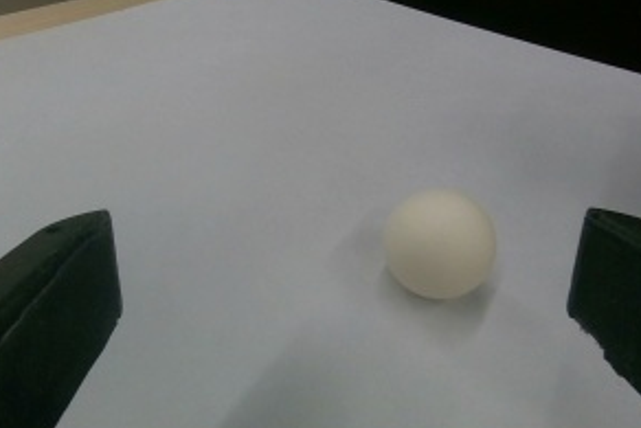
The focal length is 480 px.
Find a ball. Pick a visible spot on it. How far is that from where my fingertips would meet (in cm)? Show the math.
Where the fingertips would meet: at (334, 229), depth: about 11.4 cm
Ball: at (437, 242), depth: about 16.0 cm
Ahead = object depth - fingertip depth = 16.0 - 11.4 = 4.6 cm
Right of the fingertips: about 3.9 cm
Down from the fingertips: about 0.7 cm
Straight-line distance = sqrt(ahead^2 + right^2 + down^2) = sqrt(4.6^2 + 3.9^2 + 0.7^2) = 6.1 cm
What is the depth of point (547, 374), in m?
0.161
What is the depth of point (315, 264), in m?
0.192
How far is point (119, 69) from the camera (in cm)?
30.6
